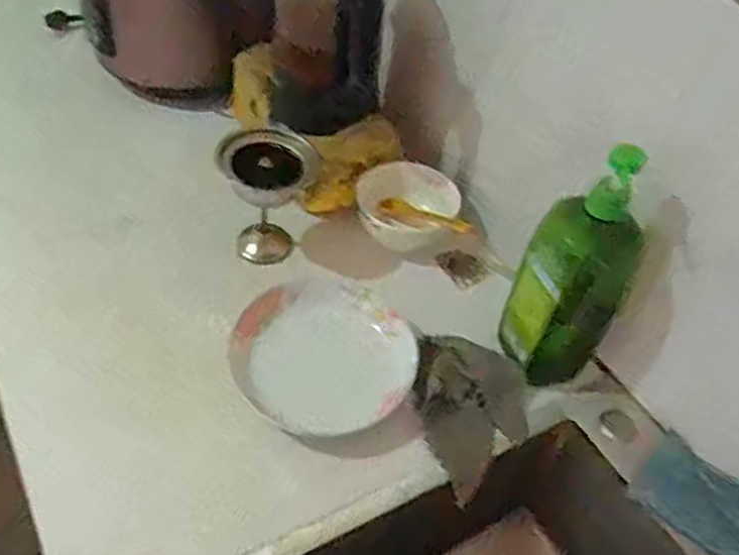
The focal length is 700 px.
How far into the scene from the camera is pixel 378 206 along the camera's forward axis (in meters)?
0.88

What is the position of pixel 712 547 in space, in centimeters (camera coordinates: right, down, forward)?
(32.3, 25.5, 67.8)

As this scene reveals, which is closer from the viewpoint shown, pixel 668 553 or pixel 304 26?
pixel 668 553

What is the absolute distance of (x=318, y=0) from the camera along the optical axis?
0.78 metres

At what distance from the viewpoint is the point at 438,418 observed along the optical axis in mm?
709

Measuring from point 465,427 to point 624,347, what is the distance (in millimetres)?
181

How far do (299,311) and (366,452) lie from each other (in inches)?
6.91

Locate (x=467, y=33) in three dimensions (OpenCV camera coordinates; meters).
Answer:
(0.117, -0.292, 0.848)

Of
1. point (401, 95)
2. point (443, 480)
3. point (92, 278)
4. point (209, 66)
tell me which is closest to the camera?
point (443, 480)

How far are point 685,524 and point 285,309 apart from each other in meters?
0.45

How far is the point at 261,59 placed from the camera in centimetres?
87.2

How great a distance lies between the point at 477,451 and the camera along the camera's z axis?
0.70m

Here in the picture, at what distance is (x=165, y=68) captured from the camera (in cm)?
102.6

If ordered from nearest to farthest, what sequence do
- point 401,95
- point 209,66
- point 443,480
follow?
point 443,480 < point 401,95 < point 209,66

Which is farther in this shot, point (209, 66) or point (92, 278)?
point (209, 66)

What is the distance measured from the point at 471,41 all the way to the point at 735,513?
576mm

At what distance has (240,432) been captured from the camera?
70.1 centimetres

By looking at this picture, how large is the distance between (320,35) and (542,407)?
0.48 meters

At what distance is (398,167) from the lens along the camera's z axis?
88.1 centimetres

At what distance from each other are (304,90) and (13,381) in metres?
0.46

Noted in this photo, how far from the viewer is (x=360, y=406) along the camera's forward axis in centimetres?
71.1

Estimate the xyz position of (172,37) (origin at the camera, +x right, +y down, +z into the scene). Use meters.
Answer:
(-0.282, -0.344, 0.993)

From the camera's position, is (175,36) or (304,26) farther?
(175,36)
